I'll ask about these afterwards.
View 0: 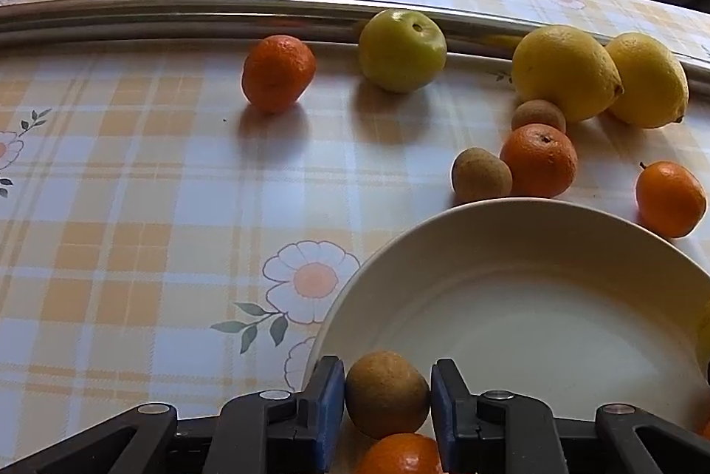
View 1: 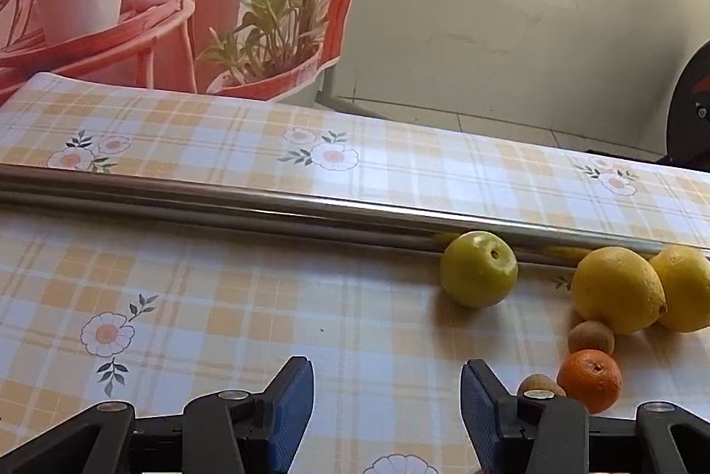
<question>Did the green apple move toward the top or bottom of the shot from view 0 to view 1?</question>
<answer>bottom</answer>
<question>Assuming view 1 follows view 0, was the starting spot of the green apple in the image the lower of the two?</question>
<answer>no</answer>
